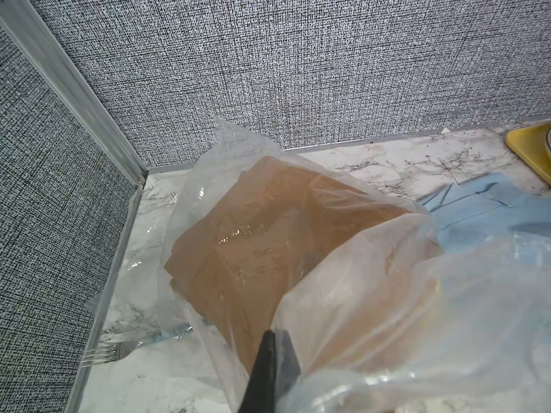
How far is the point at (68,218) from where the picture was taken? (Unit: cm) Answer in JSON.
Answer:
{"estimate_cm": 42.1}
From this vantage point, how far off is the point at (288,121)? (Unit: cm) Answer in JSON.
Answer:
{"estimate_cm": 56.7}
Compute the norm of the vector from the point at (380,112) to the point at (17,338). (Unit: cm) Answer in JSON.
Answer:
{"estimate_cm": 79.1}
